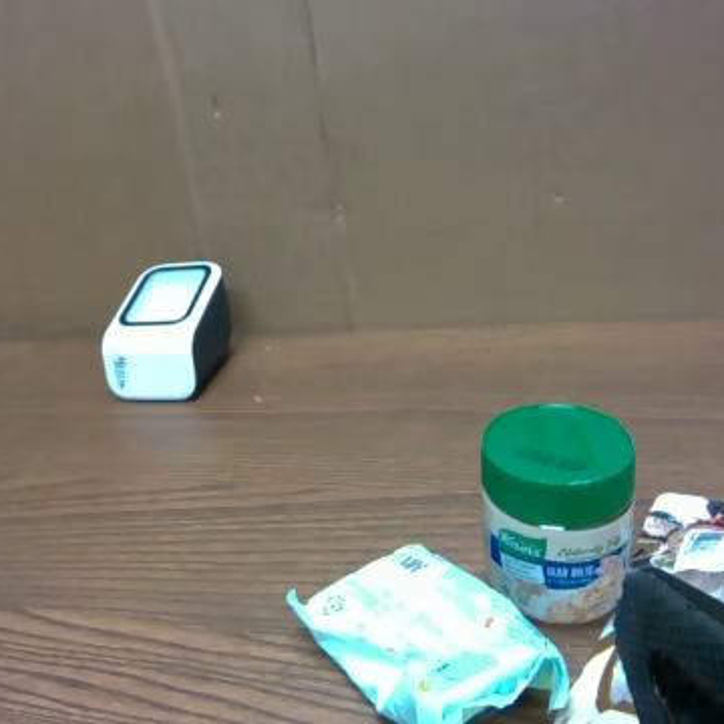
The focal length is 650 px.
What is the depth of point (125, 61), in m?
0.600
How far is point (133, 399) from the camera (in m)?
0.585
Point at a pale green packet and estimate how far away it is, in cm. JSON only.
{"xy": [429, 634], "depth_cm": 27.9}
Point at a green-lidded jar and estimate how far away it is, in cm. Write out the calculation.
Pixel: (558, 509)
Edge pixels: (558, 403), (558, 622)
Apparent size = 622 − 403 = 219 px
Real size ≈ 10.1 cm
Distance from the camera = focal length × real size / apparent size = 650 × 10.1 / 219 = 30.0 cm
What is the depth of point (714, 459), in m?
0.392
